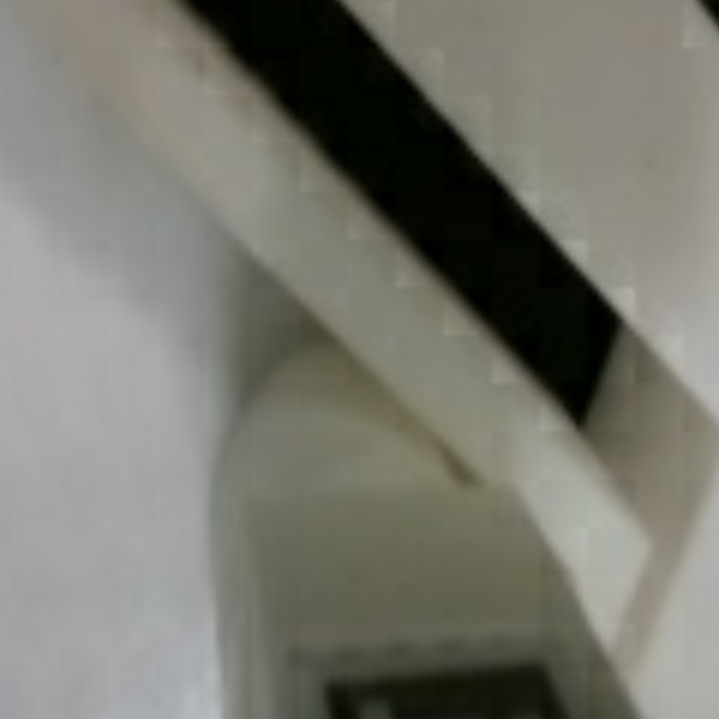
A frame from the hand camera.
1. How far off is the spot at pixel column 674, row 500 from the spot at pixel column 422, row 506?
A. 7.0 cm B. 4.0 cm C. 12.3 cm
B.
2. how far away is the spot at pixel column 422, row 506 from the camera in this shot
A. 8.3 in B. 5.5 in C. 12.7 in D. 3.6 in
D.
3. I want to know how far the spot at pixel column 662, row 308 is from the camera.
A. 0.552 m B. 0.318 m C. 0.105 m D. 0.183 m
C.
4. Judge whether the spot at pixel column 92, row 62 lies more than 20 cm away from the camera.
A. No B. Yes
A.
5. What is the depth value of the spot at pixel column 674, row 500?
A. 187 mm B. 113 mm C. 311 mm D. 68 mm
B.
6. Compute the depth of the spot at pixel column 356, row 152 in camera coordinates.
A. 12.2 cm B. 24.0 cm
A.
